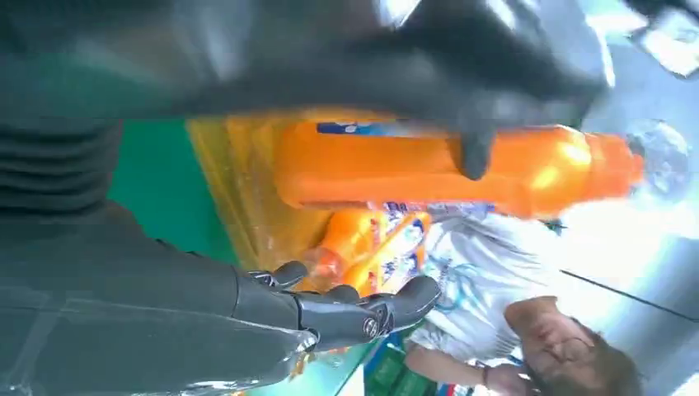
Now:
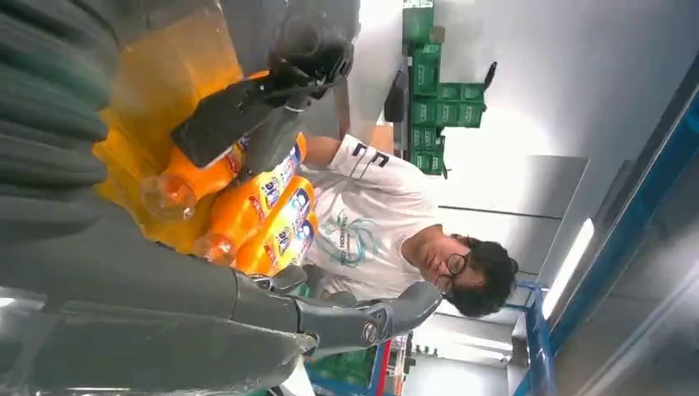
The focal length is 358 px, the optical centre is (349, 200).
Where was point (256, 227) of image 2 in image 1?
[368, 251]
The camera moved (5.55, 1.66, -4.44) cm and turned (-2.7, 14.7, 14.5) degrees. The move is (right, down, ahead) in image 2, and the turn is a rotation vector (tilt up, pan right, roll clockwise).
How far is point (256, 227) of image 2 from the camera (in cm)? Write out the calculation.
Same point in image 1: (368, 251)
Lens distortion: small
With the camera's turn undone = (368, 251) rotated by (2.7, -14.7, -14.5) degrees = (287, 240)
Parallax in x = 287 - 256 = 31 px
Pixels from centre = 287 - 349 = -62 px
Depth = (focal length * move right - pixels from centre * move ahead) / parallax = (358 * 5.55 - (-62) * (-4.44)) / 31 = (1986.9 - 275.28) / 31 = 1711.62 / 31 = 55.2 cm
